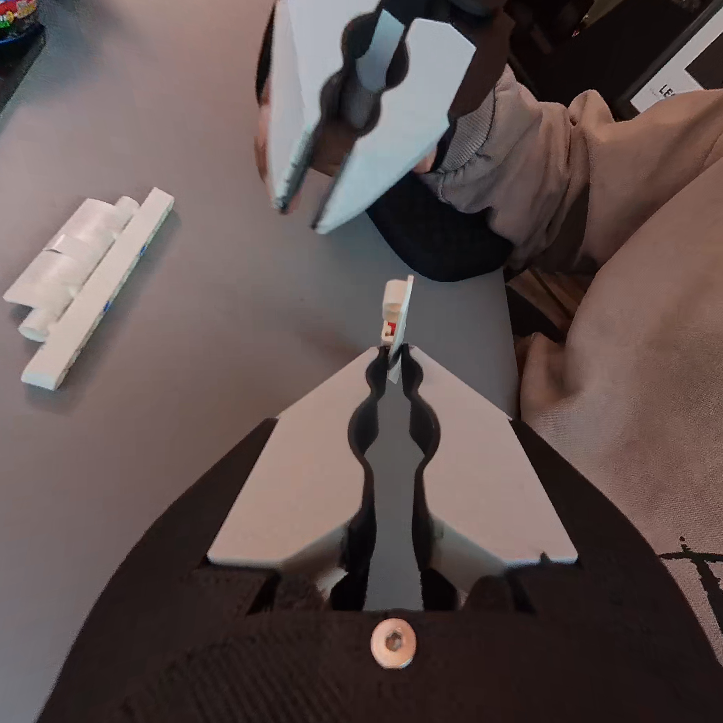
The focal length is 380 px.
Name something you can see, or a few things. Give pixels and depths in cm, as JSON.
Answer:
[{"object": "grey table", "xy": [218, 421], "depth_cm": 15.2}, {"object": "white lego panel assembly", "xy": [91, 285], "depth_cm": 14.6}]

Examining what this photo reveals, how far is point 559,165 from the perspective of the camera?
0.320 metres

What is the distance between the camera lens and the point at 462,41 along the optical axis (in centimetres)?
15.1

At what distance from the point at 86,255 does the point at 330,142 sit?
0.119 m

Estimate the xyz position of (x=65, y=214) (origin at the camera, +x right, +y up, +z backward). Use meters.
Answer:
(-0.112, 0.056, -0.162)

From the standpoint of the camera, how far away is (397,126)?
131 mm

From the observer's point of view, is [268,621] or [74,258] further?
[74,258]

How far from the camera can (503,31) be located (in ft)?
0.530

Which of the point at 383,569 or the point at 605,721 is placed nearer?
the point at 605,721

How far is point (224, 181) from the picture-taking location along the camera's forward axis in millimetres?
219

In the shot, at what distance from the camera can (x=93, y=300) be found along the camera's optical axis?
0.471 feet

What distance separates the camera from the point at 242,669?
4.7cm

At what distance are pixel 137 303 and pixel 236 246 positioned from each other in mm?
60

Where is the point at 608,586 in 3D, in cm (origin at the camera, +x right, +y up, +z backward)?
(4.0, -3.6, -5.5)

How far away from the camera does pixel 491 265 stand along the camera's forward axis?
0.344 meters

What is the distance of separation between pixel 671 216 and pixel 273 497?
0.322 m

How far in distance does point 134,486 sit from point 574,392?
249 mm

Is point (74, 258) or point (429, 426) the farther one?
point (74, 258)
